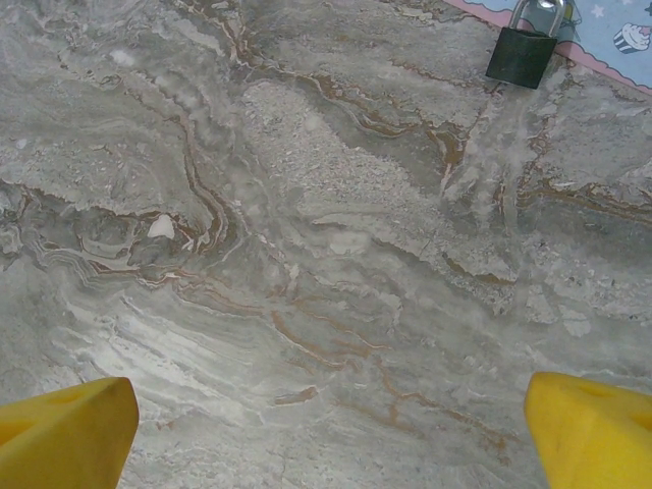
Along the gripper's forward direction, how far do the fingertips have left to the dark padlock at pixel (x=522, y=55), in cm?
Roughly 18.4 centimetres.
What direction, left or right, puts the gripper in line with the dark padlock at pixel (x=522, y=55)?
Right.
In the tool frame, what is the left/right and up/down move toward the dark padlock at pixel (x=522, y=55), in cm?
11.3 centimetres to the right, 7.4 centimetres up.
